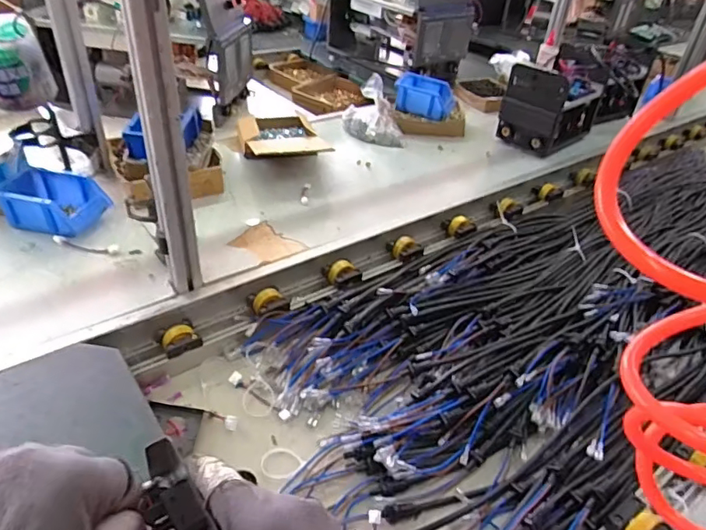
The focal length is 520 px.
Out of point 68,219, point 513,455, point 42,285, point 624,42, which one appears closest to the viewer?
point 513,455

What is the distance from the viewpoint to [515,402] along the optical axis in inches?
28.81

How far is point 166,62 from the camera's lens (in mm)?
607

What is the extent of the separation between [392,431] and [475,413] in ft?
0.388

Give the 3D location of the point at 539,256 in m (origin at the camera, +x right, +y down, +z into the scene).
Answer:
(0.370, -0.018, 1.034)

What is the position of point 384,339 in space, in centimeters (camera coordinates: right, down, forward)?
(5.0, 11.7, 81.7)

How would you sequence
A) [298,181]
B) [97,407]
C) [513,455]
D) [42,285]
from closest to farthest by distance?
[97,407] < [513,455] < [42,285] < [298,181]

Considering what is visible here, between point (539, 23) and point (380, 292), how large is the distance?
77.87 inches

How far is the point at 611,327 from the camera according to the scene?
0.867 m

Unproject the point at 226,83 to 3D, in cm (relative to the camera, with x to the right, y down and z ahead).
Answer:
(-31.4, -44.8, 129.4)

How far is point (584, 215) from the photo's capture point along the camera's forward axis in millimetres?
1185

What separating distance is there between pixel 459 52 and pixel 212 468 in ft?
5.494

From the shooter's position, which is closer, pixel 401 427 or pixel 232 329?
pixel 401 427

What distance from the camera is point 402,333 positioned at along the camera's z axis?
2.693 feet

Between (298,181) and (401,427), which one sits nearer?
(401,427)

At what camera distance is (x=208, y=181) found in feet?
3.344

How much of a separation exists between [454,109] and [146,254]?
902mm

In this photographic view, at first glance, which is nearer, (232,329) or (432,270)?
(232,329)

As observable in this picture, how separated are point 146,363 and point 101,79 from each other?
36.09 inches

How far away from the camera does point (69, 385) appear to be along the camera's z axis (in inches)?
25.34

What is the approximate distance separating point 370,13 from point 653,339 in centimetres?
180.3

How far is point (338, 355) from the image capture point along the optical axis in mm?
795

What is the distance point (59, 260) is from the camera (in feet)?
2.778
